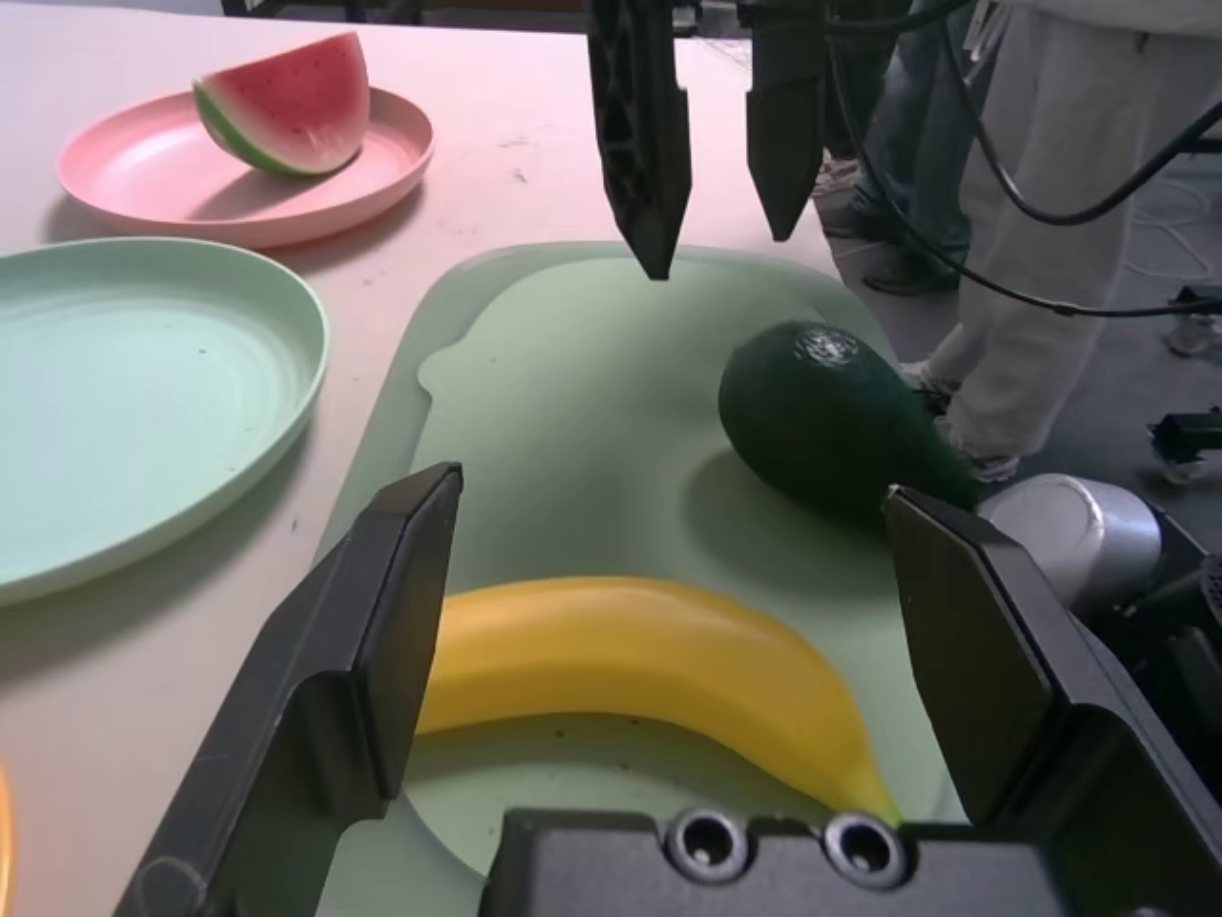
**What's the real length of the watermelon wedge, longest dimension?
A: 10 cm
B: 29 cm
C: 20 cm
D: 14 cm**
A: 10 cm

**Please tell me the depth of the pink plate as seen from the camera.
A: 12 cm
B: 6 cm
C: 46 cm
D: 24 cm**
C: 46 cm

